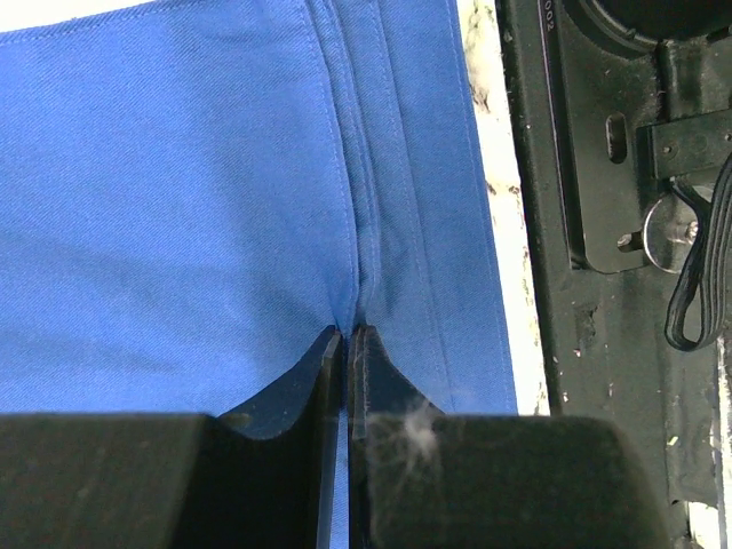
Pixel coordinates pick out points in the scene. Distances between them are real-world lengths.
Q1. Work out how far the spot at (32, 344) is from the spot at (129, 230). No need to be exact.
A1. About 48 mm

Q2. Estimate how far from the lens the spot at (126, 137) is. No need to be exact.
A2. About 130 mm

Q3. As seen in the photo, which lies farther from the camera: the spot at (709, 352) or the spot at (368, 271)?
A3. The spot at (709, 352)

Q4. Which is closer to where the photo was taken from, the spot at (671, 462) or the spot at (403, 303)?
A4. The spot at (403, 303)

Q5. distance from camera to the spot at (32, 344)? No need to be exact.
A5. About 139 mm

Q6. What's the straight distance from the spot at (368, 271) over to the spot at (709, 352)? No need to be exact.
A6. About 135 mm

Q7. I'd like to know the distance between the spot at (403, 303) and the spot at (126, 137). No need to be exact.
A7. About 98 mm

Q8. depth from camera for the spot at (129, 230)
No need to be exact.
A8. About 136 mm

